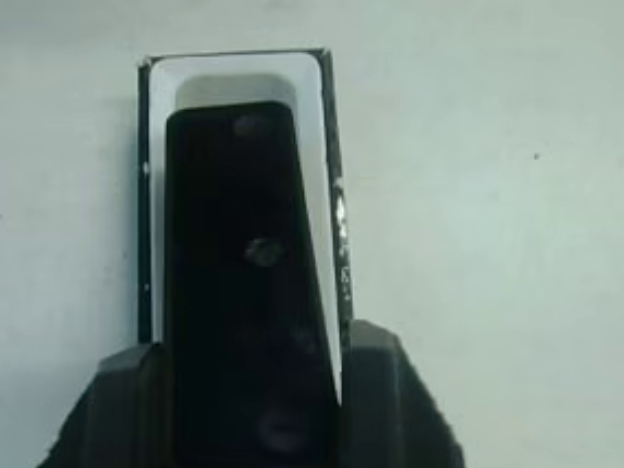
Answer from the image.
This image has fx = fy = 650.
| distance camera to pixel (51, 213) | 176 millimetres |
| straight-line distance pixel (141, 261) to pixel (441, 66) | 107 millimetres |
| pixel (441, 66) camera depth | 206 millimetres |
